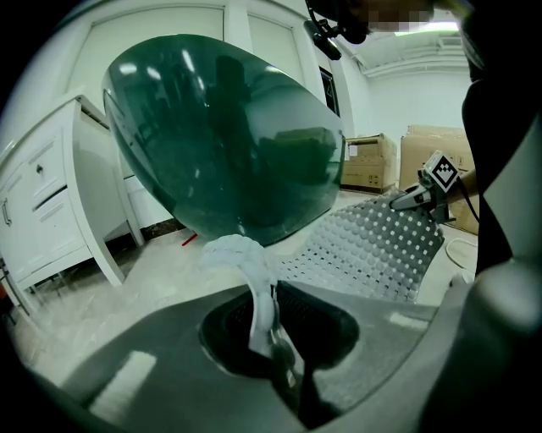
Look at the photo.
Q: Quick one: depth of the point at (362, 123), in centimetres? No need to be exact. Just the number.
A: 132
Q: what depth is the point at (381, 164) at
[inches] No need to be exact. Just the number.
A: 34
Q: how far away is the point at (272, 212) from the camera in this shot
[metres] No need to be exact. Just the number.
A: 0.40
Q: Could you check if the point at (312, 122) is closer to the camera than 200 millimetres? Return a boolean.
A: False
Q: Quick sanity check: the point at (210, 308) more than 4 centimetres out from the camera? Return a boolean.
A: True
